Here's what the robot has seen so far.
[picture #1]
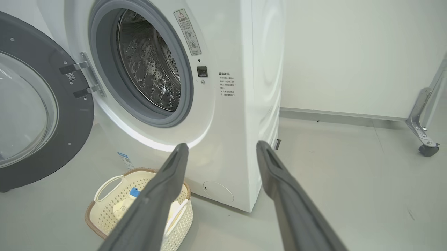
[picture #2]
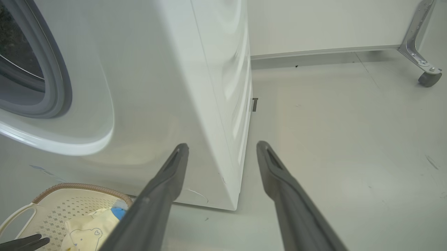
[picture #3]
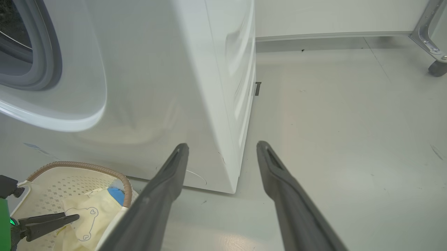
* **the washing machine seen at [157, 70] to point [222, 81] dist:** 9.5 centimetres
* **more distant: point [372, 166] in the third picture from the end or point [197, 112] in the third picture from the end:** point [372, 166] in the third picture from the end
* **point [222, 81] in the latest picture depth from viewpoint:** 23.1 centimetres
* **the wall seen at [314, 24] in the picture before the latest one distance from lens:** 66.3 centimetres
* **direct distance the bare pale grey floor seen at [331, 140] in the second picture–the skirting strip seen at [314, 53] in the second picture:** 44.9 centimetres
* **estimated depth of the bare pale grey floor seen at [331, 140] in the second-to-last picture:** 52.3 centimetres
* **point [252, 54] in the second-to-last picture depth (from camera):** 78.9 centimetres
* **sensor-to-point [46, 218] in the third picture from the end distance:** 67.9 centimetres
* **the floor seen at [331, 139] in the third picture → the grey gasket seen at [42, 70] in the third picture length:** 61.7 centimetres
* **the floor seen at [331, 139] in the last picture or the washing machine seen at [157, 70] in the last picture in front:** the washing machine
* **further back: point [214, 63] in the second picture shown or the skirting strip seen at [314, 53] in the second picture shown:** the skirting strip seen at [314, 53] in the second picture shown
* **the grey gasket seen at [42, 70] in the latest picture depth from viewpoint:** 22.0 centimetres
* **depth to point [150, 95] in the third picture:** 18.7 centimetres
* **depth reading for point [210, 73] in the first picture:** 35.8 centimetres
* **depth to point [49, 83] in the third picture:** 24.3 centimetres
